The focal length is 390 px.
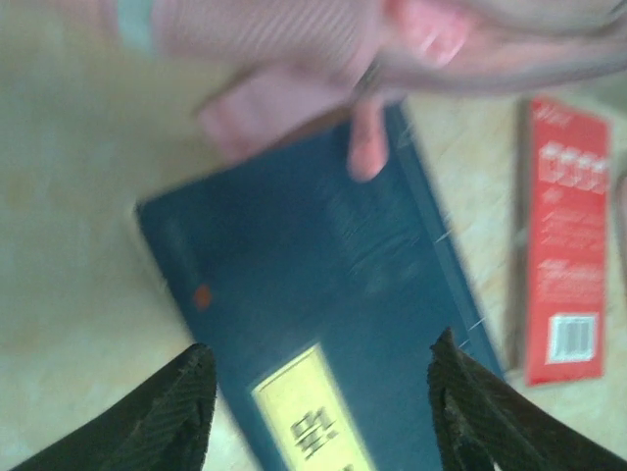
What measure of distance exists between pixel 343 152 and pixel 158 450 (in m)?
0.126

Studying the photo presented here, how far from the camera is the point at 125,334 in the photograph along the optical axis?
13.7 centimetres

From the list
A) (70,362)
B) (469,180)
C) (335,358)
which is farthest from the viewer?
(469,180)

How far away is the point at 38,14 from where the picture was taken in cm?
12.8

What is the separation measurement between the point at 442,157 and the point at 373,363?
106 mm

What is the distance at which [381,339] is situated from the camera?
170 mm

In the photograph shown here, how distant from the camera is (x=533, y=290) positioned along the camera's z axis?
20.4 centimetres

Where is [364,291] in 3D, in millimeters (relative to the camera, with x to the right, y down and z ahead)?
(24, 25, 168)

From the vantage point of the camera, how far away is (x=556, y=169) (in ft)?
0.699

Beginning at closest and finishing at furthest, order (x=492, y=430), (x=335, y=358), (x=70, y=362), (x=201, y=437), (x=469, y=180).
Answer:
(x=492, y=430) < (x=201, y=437) < (x=70, y=362) < (x=335, y=358) < (x=469, y=180)

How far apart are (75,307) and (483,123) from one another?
0.679 feet

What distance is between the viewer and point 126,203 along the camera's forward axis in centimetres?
13.8

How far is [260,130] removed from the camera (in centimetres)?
15.3

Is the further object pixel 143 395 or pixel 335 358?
pixel 335 358

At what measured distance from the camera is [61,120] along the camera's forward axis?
13.0 cm

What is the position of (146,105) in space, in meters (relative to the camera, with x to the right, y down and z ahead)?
(-0.061, -0.048, 0.141)

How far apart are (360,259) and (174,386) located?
110 millimetres

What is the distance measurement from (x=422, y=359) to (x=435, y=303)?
0.027m

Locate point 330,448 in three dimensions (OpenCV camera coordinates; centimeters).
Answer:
(0.8, 8.6, 15.4)

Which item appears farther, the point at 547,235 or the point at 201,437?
the point at 547,235

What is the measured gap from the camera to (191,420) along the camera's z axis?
0.254 ft

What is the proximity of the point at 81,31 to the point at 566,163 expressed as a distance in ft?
0.799

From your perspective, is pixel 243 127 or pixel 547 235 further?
pixel 547 235
